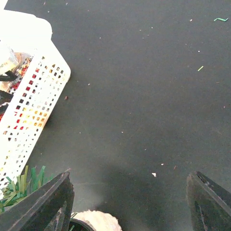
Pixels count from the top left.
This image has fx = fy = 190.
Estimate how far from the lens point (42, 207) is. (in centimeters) Point (42, 207) has a depth from the camera of 6.4 centimeters.
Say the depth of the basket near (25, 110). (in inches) From the lens, the basket near (25, 110) is about 11.9 inches away.
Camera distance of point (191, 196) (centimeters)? The distance between the lens and point (191, 196) is 8.7 centimeters.
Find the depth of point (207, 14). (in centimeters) Measured from the camera, point (207, 14) is 28.0 centimeters away.
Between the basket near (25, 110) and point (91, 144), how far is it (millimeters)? The actual distance between point (91, 144) and the basket near (25, 110) is close to 116 millimeters.
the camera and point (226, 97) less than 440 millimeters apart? yep
